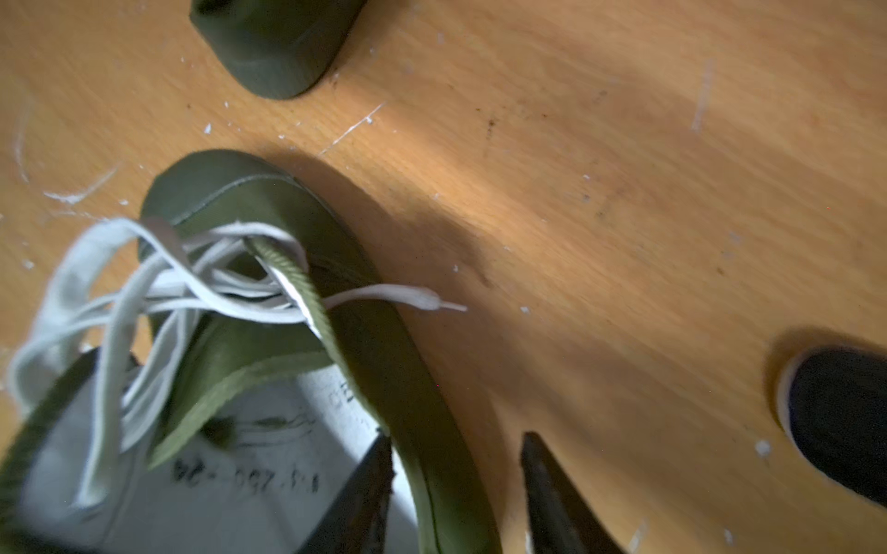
is the shoe at pixel (275, 41) more right than the gripper fingers
(Y/N)
N

how much further forward from the gripper tips to the shoe at pixel (275, 41)
15.8 cm

wrist view, fingers at the shoe at pixel (275, 41), up or down?
up

